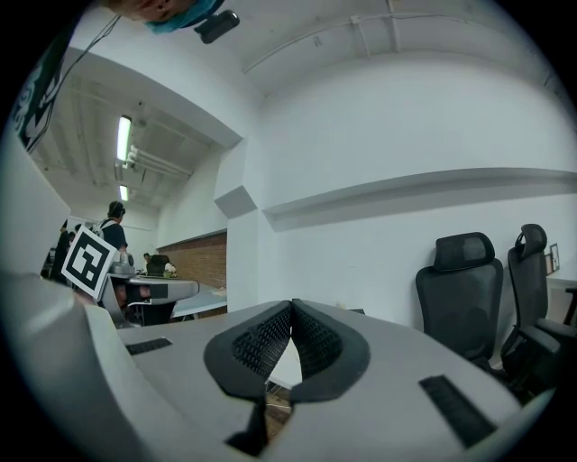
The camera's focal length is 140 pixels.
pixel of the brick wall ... [195, 257]
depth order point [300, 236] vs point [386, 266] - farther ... point [300, 236]
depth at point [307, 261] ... 0.96 m
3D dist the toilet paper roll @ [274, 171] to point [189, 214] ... not found
